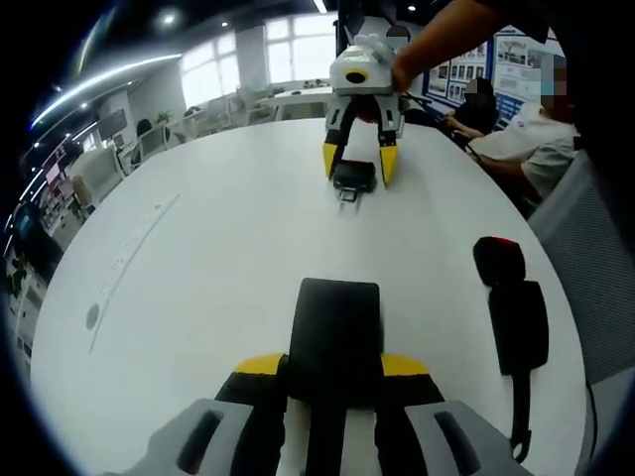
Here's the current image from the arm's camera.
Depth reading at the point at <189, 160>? 41.9cm
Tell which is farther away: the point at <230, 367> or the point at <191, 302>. The point at <191, 302>
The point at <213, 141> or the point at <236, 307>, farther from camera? The point at <213, 141>
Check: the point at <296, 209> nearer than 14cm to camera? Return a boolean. False
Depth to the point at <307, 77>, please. 279.4cm
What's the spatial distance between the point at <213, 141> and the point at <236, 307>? 59.8cm
